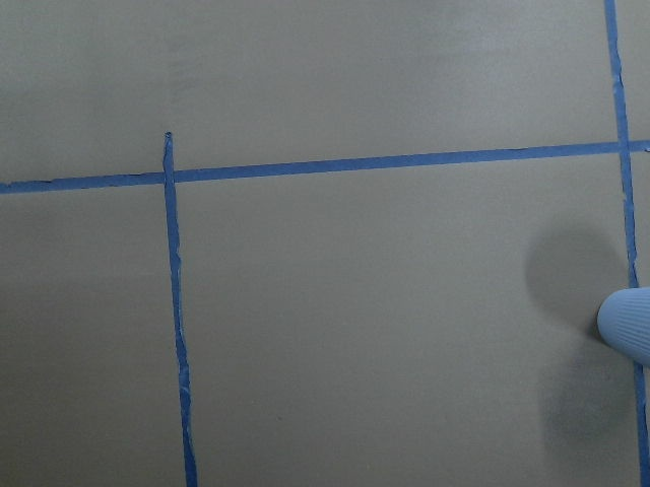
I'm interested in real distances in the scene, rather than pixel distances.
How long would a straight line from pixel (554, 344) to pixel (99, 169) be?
423 millimeters
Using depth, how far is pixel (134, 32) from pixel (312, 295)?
273 millimeters
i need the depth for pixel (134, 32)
405 millimeters
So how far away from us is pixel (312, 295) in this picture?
408 millimeters
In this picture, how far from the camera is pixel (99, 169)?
404 millimeters
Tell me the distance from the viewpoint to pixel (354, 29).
412 millimeters
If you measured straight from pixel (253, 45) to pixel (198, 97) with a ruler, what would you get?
66 millimeters
